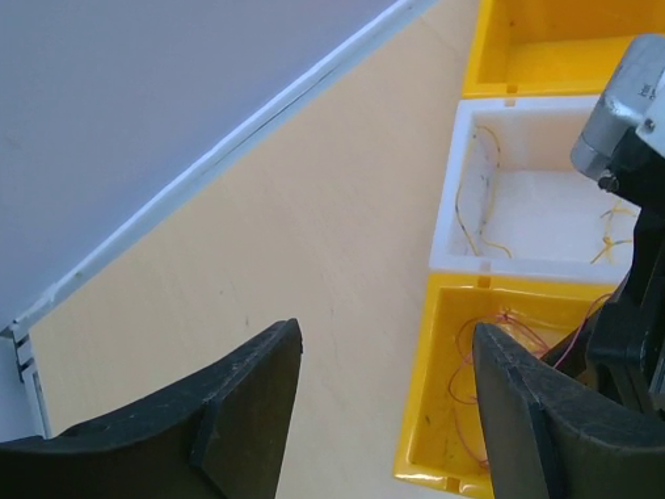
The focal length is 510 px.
Would you need to slide right to line up with the yellow plastic bin seen at (x=560, y=19)?
Answer:
Yes
Forward gap along the gripper's pointing direction between gripper tips and the yellow plastic bin seen at (x=560, y=19)?
Answer:
332 millimetres ahead.
State the distance between the gripper fingertips and the adjoining white bin seen at (x=520, y=214).
Answer:
roughly 259 millimetres
